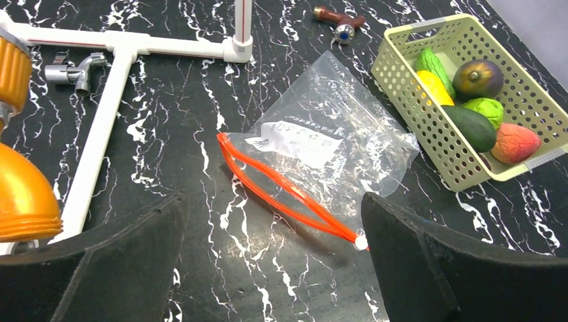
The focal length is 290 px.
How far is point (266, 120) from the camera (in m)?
0.446
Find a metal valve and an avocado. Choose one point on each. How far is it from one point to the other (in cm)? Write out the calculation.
Metal valve: pixel (63, 74), depth ~ 43.6 cm
Avocado: pixel (474, 125), depth ~ 41.0 cm
Offset in the image plane ~ 61.4 cm
Depth offset = 43.6 - 41.0 = 2.6 cm
Distance = sqrt(offset in the image plane**2 + depth offset**2) = sqrt(61.4**2 + 2.6**2) = 61.5 cm
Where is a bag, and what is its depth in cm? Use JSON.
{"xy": [326, 150], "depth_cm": 34.8}
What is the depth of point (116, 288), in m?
0.085
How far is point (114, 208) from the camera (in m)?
0.382
